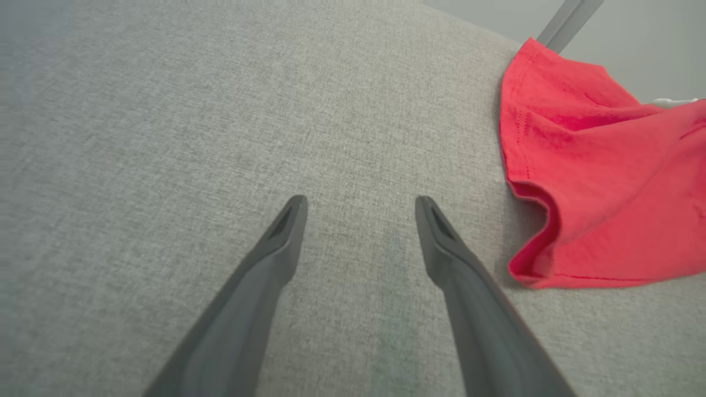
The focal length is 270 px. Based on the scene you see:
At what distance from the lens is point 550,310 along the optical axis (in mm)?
119

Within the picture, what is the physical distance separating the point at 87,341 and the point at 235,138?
3.61 inches

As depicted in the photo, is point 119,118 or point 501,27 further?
point 501,27

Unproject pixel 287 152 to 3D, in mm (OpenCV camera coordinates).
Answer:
(-33, -16, 130)

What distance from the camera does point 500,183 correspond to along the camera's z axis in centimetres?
15.3

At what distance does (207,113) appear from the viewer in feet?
0.435

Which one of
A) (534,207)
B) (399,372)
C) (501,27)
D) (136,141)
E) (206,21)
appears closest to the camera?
(399,372)

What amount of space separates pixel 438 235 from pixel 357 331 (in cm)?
4.9

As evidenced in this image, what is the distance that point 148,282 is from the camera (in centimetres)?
9.0

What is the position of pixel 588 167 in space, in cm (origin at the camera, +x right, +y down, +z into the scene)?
(14.5, -1.1, 16.4)

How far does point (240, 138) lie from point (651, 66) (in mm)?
918

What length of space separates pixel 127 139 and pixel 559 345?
210 mm

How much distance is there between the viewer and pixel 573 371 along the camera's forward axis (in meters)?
0.109

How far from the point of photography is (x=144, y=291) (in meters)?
0.088

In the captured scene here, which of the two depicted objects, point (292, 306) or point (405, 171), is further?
point (405, 171)

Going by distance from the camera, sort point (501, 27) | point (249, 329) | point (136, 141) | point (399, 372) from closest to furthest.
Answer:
1. point (249, 329)
2. point (399, 372)
3. point (136, 141)
4. point (501, 27)

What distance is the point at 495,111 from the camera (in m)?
0.194

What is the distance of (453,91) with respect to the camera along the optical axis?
0.197 meters

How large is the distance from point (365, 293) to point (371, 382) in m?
0.030

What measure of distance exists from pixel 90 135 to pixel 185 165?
45 mm

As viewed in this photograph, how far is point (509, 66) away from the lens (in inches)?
9.18

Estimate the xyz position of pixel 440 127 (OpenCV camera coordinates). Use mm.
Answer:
(53, -37, 168)

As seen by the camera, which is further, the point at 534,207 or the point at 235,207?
the point at 534,207
